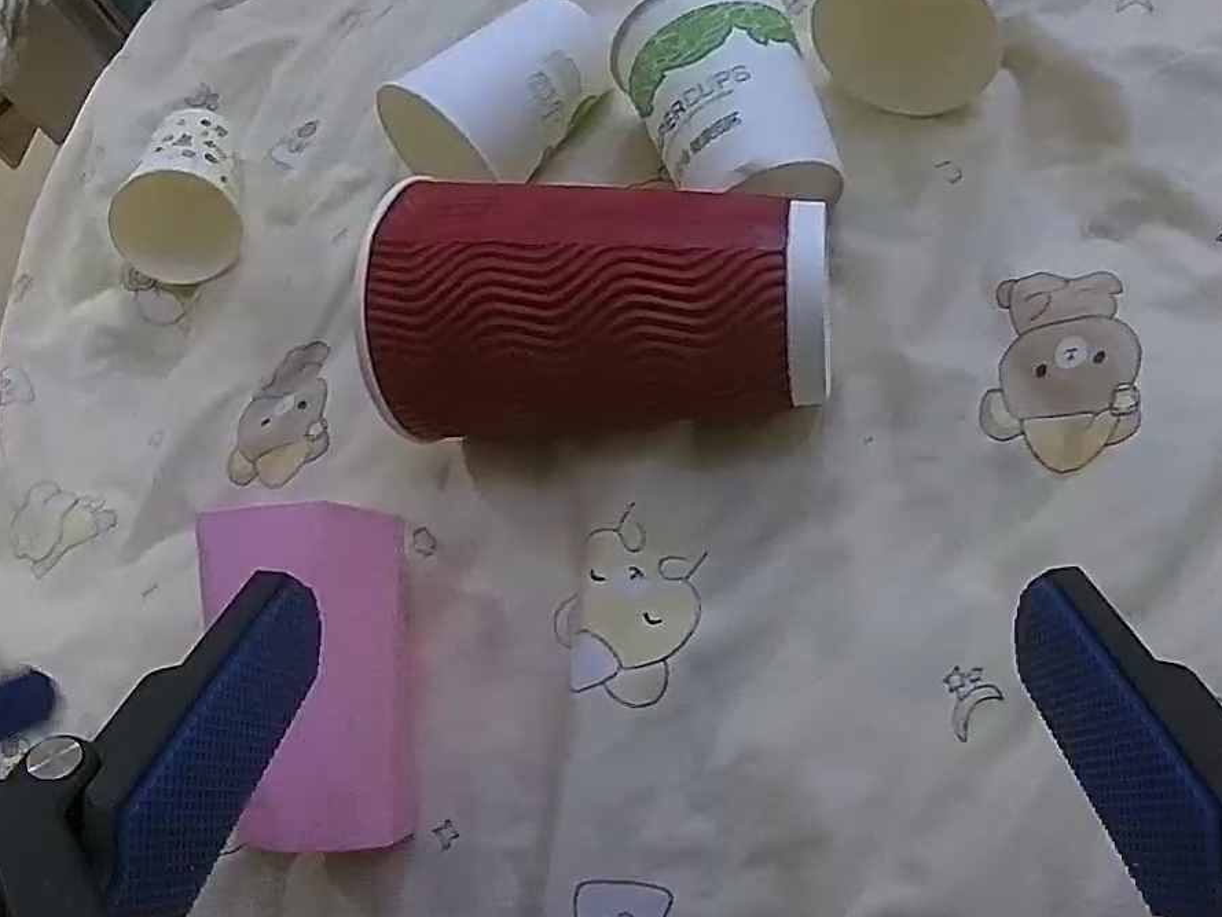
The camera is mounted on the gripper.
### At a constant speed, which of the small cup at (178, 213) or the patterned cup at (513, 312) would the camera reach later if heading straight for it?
the small cup

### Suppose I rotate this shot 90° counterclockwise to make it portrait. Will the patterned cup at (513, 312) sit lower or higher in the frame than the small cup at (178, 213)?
higher

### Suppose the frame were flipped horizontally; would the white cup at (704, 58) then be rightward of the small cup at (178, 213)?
no

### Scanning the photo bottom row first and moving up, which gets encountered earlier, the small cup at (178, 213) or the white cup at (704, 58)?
the small cup

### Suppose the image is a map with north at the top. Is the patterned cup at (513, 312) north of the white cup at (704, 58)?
no

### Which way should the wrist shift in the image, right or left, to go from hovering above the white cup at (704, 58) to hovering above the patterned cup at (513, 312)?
left

